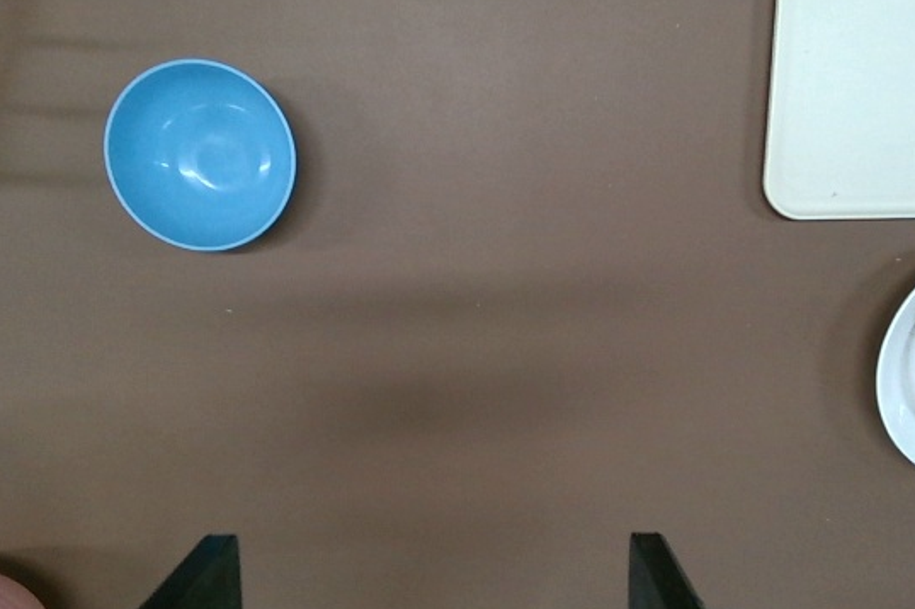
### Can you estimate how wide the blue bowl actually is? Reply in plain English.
130 mm

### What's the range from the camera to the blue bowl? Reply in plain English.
The depth is 504 mm.

